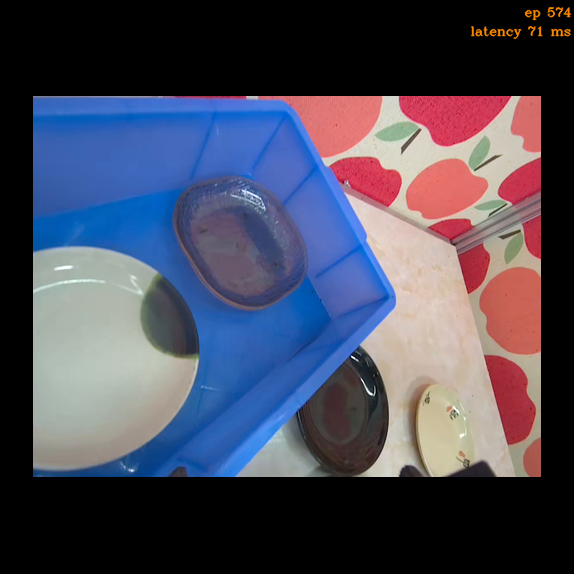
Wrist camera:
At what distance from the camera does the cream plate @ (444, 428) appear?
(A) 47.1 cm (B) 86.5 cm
A
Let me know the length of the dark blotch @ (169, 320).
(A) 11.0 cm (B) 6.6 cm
B
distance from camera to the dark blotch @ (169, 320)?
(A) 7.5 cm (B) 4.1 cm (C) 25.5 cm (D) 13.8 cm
C
